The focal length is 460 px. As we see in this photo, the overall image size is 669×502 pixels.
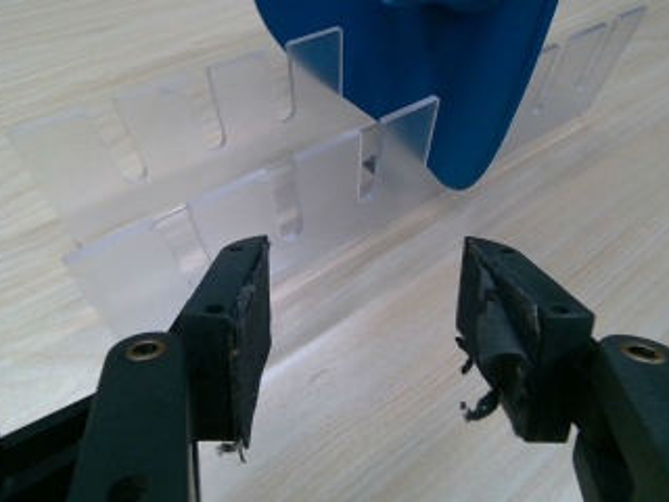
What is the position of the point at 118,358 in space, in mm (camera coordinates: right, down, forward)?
(-33, 16, 68)

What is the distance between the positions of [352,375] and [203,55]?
0.253 meters

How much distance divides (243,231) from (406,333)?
82 millimetres

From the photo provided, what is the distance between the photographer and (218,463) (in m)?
0.157

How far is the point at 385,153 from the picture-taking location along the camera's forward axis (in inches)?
7.19

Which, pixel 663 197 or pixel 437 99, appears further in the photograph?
pixel 663 197

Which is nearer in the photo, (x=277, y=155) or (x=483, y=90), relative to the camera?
(x=483, y=90)

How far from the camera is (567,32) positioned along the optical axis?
0.363 metres

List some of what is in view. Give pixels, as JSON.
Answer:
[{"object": "rack", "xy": [124, 147]}]

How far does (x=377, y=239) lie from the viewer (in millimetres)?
223

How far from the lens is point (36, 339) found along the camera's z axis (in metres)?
0.182

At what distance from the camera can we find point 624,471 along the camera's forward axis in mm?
64

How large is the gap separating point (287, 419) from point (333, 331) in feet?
0.133

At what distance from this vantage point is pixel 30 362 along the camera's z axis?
6.93 inches

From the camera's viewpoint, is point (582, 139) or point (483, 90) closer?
point (483, 90)

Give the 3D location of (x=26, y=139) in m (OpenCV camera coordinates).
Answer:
(-0.111, -0.040, 0.160)

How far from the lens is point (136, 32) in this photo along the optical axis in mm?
333

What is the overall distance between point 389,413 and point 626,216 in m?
0.169
